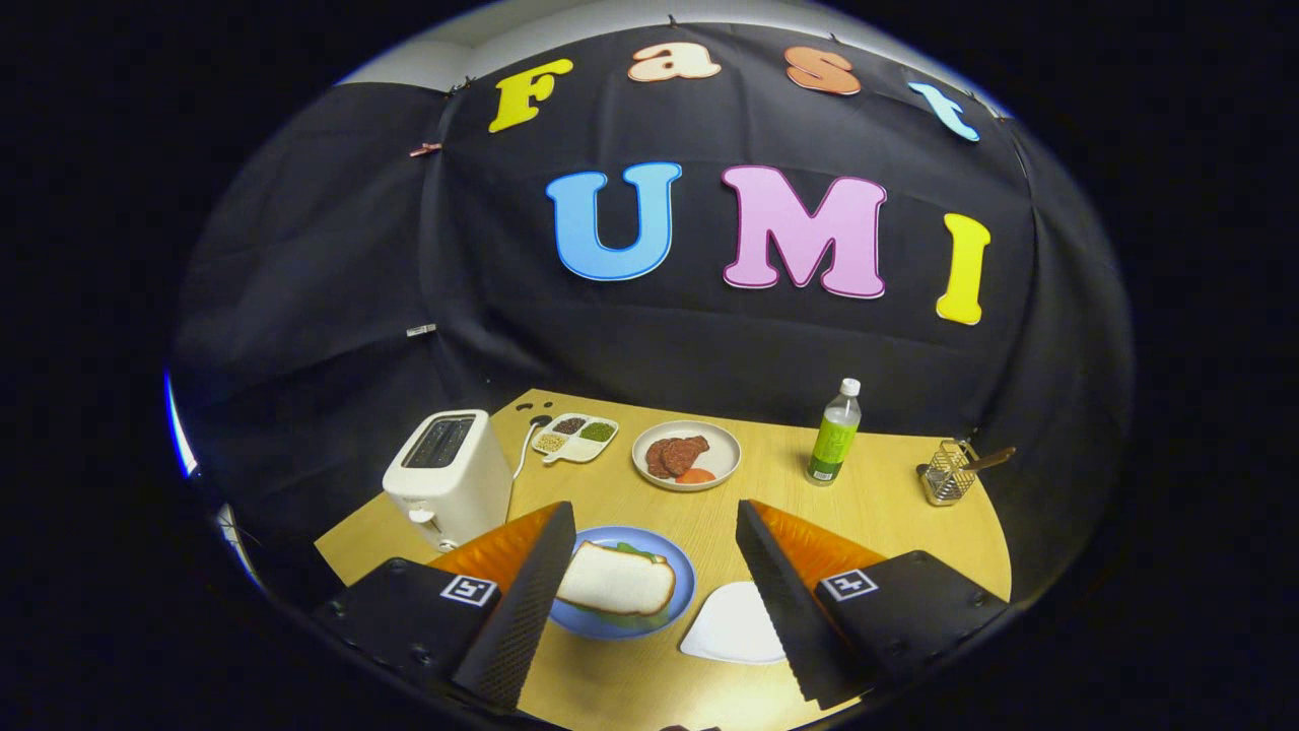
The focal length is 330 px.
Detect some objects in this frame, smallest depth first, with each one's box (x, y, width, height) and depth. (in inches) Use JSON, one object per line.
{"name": "blue plate", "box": [550, 526, 146, 114], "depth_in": 10.6}
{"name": "sandwich", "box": [556, 541, 120, 75], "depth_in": 12.8}
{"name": "white toaster", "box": [383, 409, 129, 143], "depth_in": 12.8}
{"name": "green plastic bottle", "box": [806, 379, 56, 107], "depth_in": 17.5}
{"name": "colorful foam letter", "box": [722, 165, 165, 133], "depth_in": 19.8}
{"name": "white round plate", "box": [631, 420, 110, 71], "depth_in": 23.3}
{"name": "white divided tray", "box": [531, 412, 87, 52], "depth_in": 24.9}
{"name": "colorful foam letter", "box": [546, 162, 136, 119], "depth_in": 27.7}

